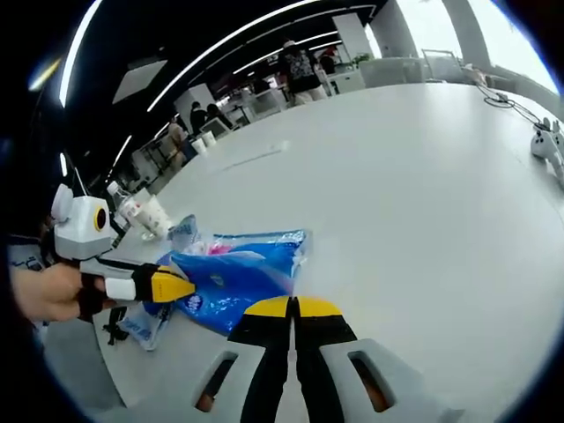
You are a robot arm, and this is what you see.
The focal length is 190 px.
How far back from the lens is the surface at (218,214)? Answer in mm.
Roughly 295 millimetres

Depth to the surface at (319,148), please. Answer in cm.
Roughly 33 centimetres

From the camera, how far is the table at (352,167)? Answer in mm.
Roughly 240 millimetres

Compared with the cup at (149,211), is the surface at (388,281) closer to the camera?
Yes

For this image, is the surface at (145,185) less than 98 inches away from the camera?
No

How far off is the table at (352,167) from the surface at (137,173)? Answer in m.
Roughly 5.97 metres

